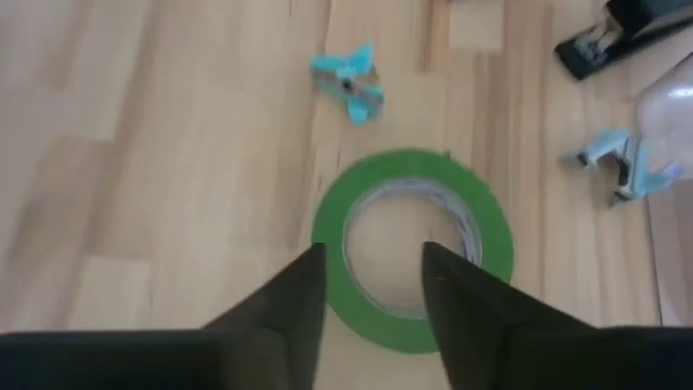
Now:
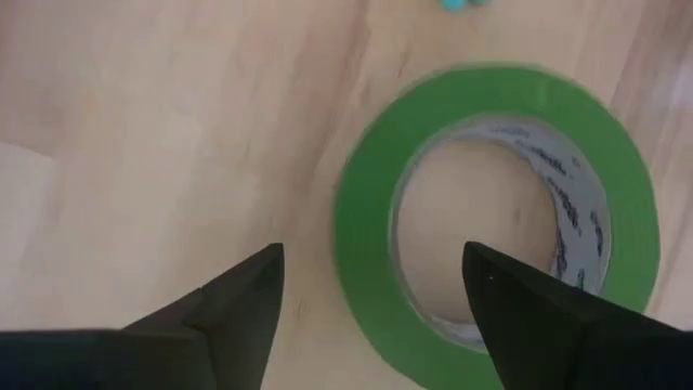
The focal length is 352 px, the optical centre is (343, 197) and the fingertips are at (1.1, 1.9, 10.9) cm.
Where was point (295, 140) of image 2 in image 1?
[283, 217]
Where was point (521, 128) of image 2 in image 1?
[415, 182]
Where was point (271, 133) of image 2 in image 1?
[268, 216]
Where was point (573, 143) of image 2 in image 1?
[447, 186]
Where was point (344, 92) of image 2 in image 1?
[307, 182]
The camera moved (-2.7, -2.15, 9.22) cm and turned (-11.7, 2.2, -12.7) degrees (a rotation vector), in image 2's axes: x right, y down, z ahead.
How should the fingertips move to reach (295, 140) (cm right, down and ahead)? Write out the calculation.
Same point in image 1: (283, 217)
Lens distortion: small
Corrected for the turn = (283, 217) rotated by (11.7, -2.2, 12.7) degrees = (273, 130)
Parallax in x = 273 - 295 = -22 px
Pixels from centre = 273 - 343 = -70 px
Depth = (focal length * move right - pixels from centre * move ahead) / parallax = (352 * (-2.7) - (-70) * 9.22) / (-22) = (-950.4 - (-645.4)) / (-22) = -305 / (-22) = 13.9 cm
Right of the camera = (x - centre x) * depth / focal length = (295 - 343) * 13.9 / 352 = -1.9 cm
Down from the camera = (y - centre y) * depth / focal length = (140 - 197) * 13.9 / 352 = -2.3 cm
From the fingertips = (right, down, depth) - fingertips = (-1.9, -2.3, 13.9) - (1.1, 1.9, 10.9) = (-3.0, -4.2, 3.0) cm
Between the fingers? no
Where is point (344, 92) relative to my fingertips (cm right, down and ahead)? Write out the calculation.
Same point in image 1: (307, 182)
Lens distortion: small
Corrected for the turn = (307, 182) rotated by (11.7, -2.2, 12.7) degrees = (304, 99)
Parallax in x = 304 - 344 = -40 px
Pixels from centre = 304 - 343 = -39 px
Depth = (focal length * move right - pixels from centre * move ahead) / parallax = (352 * (-2.7) - (-39) * 9.22) / (-40) = (-950.4 - (-359.58)) / (-40) = -590.82 / (-40) = 14.8 cm
Right of the camera = (x - centre x) * depth / focal length = (344 - 343) * 14.8 / 352 = 0.0 cm
Down from the camera = (y - centre y) * depth / focal length = (92 - 197) * 14.8 / 352 = -4.4 cm
From the fingertips = (right, down, depth) - fingertips = (0.0, -4.4, 14.8) - (1.1, 1.9, 10.9) = (-1.1, -6.3, 3.9) cm
Between the fingers? no
